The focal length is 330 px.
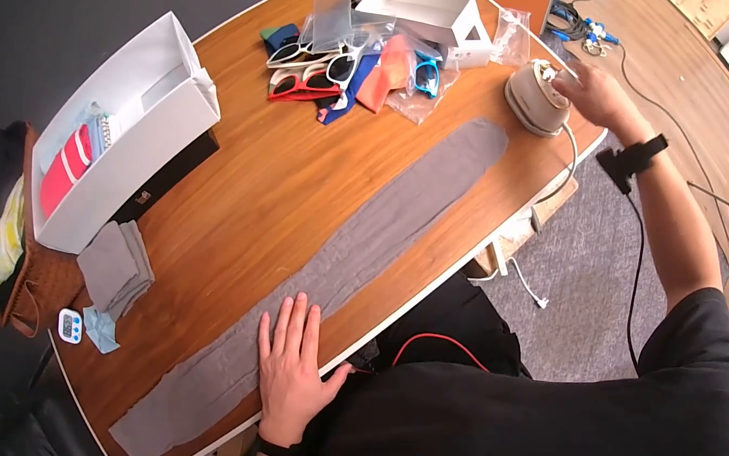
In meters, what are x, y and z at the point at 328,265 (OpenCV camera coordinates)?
(-0.053, 0.054, 0.480)

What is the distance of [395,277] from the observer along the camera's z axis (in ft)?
1.552

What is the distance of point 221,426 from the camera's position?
1.374ft

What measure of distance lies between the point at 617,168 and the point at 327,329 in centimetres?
46.3

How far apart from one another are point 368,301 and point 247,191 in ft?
0.847

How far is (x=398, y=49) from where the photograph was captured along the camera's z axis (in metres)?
0.509

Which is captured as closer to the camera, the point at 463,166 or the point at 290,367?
the point at 290,367

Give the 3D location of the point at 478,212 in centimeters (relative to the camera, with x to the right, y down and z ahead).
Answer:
(17.5, -2.3, 49.2)

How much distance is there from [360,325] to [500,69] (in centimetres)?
52.3

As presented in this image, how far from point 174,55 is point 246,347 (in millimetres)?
508

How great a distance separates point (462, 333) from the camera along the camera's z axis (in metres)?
0.553

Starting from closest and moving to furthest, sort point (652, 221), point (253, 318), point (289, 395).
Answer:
point (652, 221)
point (289, 395)
point (253, 318)

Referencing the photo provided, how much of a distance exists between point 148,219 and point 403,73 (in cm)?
52.2

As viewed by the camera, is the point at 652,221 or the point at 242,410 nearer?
the point at 652,221

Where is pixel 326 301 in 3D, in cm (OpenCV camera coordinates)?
(-5.6, 10.4, 46.9)

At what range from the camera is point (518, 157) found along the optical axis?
1.673ft

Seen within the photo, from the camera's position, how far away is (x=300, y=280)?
0.479m

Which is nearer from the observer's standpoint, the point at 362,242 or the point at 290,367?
the point at 290,367

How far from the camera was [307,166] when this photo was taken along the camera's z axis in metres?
0.525

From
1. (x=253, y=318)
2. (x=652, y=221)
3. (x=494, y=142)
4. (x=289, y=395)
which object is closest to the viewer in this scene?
(x=652, y=221)

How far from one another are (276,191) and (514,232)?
743 mm

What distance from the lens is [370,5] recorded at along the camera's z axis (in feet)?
1.759

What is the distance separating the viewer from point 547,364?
1.010 metres
